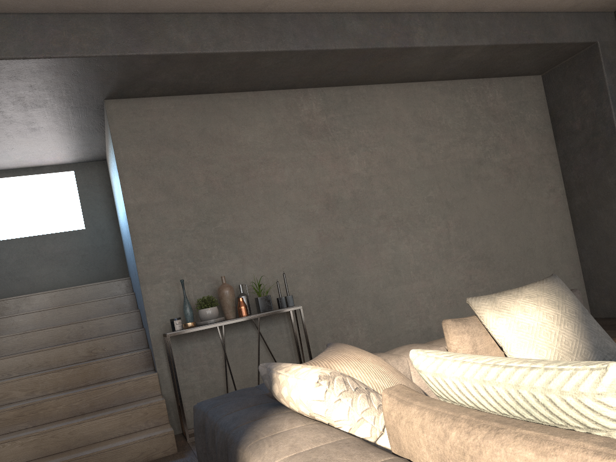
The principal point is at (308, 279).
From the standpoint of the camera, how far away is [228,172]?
4.59 m

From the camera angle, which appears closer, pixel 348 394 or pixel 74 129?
pixel 348 394

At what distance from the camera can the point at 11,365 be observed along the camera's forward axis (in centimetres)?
437

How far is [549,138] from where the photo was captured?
5.87 metres

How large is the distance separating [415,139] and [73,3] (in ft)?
10.5

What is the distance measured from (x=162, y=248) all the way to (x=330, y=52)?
81.8 inches

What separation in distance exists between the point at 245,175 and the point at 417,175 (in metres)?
1.74

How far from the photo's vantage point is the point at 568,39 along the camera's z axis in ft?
16.6

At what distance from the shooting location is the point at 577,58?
5.45 m

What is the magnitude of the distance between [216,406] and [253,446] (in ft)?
2.07

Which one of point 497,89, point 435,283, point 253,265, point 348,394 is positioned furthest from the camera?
point 497,89

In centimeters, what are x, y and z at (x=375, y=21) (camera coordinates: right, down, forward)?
(55, -211, 435)

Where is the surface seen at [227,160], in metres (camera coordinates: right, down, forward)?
(-0.69, -1.03, 4.59)

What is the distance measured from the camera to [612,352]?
88.4 inches

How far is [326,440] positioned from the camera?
126cm

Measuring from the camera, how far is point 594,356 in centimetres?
222

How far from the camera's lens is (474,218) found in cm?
543

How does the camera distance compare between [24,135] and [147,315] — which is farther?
[24,135]

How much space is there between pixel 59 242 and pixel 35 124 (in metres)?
1.48

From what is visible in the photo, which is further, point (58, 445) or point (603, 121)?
point (603, 121)

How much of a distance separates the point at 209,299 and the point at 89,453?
4.49 feet

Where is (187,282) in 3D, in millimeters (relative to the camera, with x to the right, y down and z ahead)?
(-992, 23, 4389)

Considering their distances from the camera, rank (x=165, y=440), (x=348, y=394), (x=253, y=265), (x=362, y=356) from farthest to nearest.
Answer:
1. (x=253, y=265)
2. (x=165, y=440)
3. (x=362, y=356)
4. (x=348, y=394)
